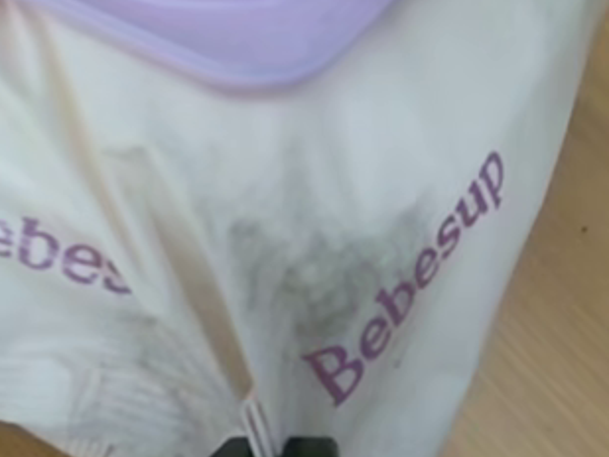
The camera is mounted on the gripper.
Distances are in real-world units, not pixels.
The distance from pixel x=146, y=237 to pixel x=507, y=327 is 0.10 m.
The distance from pixel x=182, y=217 to pixel x=69, y=448 is 0.06 m.
The distance from pixel x=544, y=345 to pixel x=123, y=241 is 0.11 m.
When pixel x=123, y=241 and pixel x=69, y=448 are compared by distance to the camera, the closer is pixel x=123, y=241.
From the lens, pixel x=182, y=217 is about 0.11 m away.
From the lens, pixel x=146, y=237 is about 0.11 m away.
Of the two, pixel x=544, y=345 and pixel x=202, y=314, the one nearest the camera is pixel x=202, y=314.
